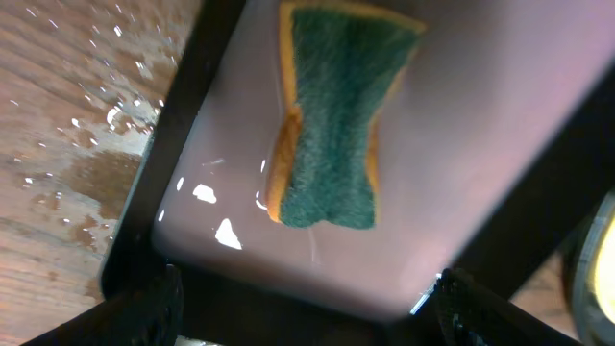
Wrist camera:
Query: In gripper-forward terms, how far away is the green-and-yellow sponge at <332, 126> from the tips?
Result: 5.6 cm.
Query: So is the green-and-yellow sponge at <332, 126> left of the fingers, or right of them?
Result: Right.
Query: quick one: wrist camera frame, up or down for the fingers to point at the green-and-yellow sponge at <332, 126>
Result: Up.
